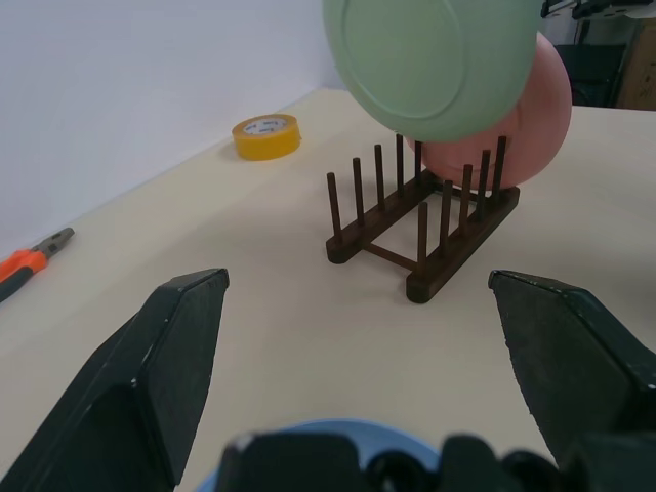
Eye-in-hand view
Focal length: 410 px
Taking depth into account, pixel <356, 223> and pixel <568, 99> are 8.6in apart.
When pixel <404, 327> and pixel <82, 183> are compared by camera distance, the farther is pixel <82, 183>.
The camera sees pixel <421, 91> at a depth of 11.9in.
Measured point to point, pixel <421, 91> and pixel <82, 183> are 18.3in apart.
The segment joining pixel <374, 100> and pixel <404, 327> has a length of 7.4in.
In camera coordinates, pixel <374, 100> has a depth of 13.2in.
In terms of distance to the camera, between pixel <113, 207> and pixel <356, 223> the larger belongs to pixel <113, 207>.
